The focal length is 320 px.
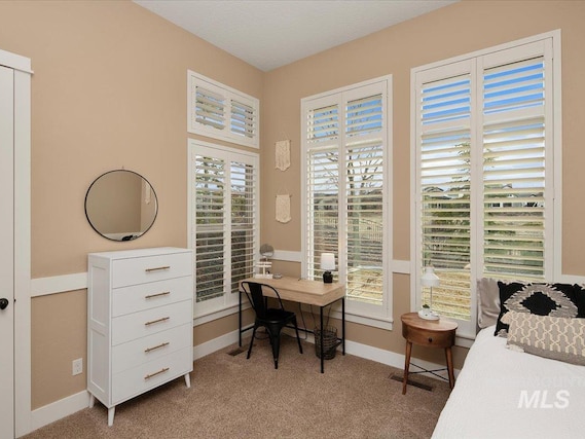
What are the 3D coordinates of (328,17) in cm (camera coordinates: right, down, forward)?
(33, -186, 299)

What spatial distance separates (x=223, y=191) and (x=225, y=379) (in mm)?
1860

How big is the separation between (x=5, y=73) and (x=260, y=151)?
248cm

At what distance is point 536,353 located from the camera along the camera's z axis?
6.24 feet

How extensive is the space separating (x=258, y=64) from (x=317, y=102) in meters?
0.92

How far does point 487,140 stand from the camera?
8.84 feet

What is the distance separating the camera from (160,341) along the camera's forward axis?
249cm

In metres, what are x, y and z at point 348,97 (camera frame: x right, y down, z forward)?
(0.58, -1.28, 3.40)

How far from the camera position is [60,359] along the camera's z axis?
226 cm

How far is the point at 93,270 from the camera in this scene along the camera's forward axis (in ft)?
7.74

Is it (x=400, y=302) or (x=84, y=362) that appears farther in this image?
(x=400, y=302)

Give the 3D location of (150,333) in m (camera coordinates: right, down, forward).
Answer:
(-1.08, 0.87, 2.42)

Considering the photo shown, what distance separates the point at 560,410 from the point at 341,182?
2469mm

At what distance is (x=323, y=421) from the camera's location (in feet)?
7.45

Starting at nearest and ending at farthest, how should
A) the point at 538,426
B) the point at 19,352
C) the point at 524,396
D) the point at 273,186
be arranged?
the point at 538,426
the point at 524,396
the point at 19,352
the point at 273,186

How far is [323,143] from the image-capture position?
3.56 m

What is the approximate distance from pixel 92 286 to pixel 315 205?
227 cm

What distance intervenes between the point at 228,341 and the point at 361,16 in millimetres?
3542

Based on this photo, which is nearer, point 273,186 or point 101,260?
point 101,260

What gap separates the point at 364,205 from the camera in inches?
130

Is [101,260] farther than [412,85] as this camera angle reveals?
No

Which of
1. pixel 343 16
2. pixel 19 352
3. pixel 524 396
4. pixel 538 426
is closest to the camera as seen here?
pixel 538 426

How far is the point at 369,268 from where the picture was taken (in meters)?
3.28
